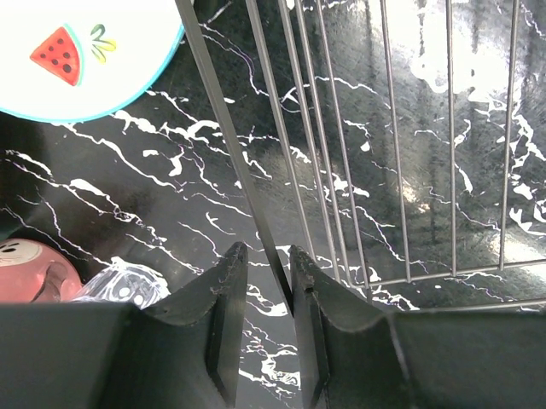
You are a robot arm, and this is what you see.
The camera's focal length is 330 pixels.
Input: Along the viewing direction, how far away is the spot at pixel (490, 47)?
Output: 18.4 cm, roughly.
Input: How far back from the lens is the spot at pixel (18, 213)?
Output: The spot at pixel (18, 213) sits about 27.5 cm away.
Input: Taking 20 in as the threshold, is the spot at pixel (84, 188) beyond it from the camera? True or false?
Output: false
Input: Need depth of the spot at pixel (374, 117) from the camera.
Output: 20.9 cm, roughly.
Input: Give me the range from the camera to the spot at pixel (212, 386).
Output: I'd estimate 6.7 cm.
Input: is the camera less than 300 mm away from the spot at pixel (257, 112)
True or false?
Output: true
